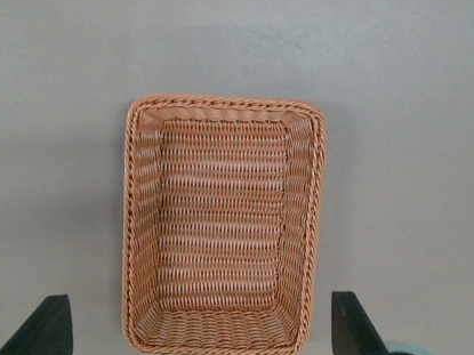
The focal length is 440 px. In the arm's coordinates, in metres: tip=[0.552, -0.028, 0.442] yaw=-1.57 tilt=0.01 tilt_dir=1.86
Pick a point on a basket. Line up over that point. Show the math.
Basket: at (224, 171)
Where the gripper would land: (223, 146)
Error right in the picture ≈ 0.001 m
Error up in the picture ≈ -0.034 m
Picture right, in the arm's axes = (cos(yaw), sin(yaw)) = (cos(-1.57), sin(-1.57)) = (0.001, -1.000)
Picture up, in the arm's axes = (-sin(yaw), cos(yaw)) = (1.000, 0.001)
Move = error right × picture right + error up × picture up = 0.001 × (0.001, -1.000) + (-0.034) × (1.000, 0.001) = (-0.034, -0.001) m
New position = tip + move = (0.552, -0.028) + (-0.034, -0.001) = (0.518, -0.029) m
Distance to move = √((-0.034)² + (-0.001)²) = 0.034 m
Lined up before the move (within 0.02 m)? 0.034 ≥ 0.02, so no
